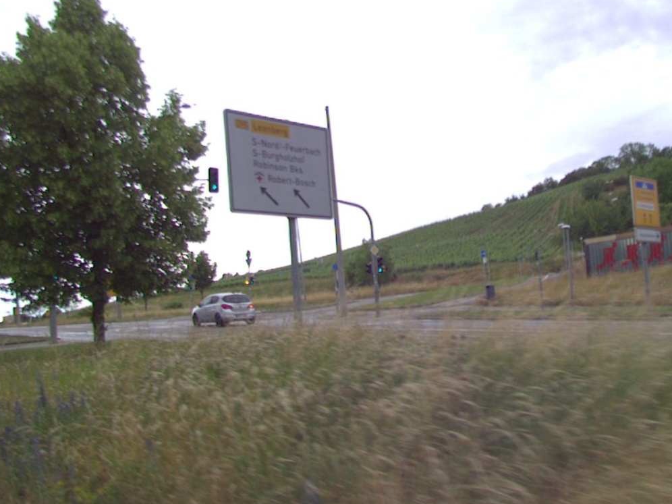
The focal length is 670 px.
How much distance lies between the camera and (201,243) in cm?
1718

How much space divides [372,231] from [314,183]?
72.0 feet

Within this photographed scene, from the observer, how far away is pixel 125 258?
16218 mm

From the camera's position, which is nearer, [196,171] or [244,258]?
[196,171]

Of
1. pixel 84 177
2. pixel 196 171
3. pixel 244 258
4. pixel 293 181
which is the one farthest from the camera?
pixel 244 258

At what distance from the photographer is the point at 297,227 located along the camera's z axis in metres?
55.9

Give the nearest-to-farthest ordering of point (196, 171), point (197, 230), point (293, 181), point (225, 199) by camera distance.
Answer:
point (225, 199), point (293, 181), point (197, 230), point (196, 171)

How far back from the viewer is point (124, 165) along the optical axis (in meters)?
16.2

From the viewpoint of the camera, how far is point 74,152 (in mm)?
14908

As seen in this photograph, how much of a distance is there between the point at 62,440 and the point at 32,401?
6.71 metres

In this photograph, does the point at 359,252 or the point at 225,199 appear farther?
the point at 359,252

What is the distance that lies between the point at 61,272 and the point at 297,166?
5927mm

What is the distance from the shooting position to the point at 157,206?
17.0m

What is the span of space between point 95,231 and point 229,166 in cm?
454

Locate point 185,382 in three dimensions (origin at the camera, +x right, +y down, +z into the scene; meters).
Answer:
(-1.58, 1.36, 7.41)

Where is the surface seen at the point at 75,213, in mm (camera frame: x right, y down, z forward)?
(-5345, -740, 15016)

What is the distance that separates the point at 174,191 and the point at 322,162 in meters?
4.84

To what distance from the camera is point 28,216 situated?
599 inches

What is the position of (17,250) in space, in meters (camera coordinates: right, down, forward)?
(-6.35, 0.01, 14.68)

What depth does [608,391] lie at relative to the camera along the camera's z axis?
4.67 metres

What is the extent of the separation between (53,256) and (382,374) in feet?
38.9

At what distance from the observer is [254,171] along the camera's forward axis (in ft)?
41.3
